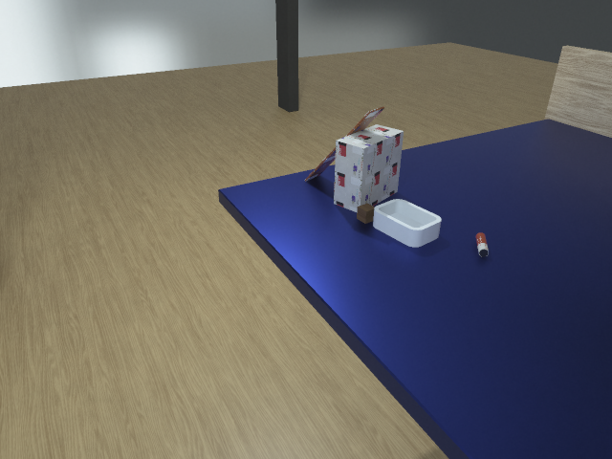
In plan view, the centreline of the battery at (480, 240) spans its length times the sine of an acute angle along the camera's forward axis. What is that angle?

about 78°

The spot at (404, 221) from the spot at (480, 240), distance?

about 12.7 centimetres

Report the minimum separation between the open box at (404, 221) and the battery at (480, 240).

about 5.6 centimetres

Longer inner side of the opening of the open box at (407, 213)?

about 8.5 centimetres

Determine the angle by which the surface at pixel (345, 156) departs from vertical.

about 0°

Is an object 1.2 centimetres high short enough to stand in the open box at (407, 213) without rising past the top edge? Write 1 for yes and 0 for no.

1

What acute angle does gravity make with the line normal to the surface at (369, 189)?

about 90°

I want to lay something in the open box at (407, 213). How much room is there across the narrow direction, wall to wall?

about 5.4 centimetres

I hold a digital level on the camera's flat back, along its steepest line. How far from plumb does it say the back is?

about 30°

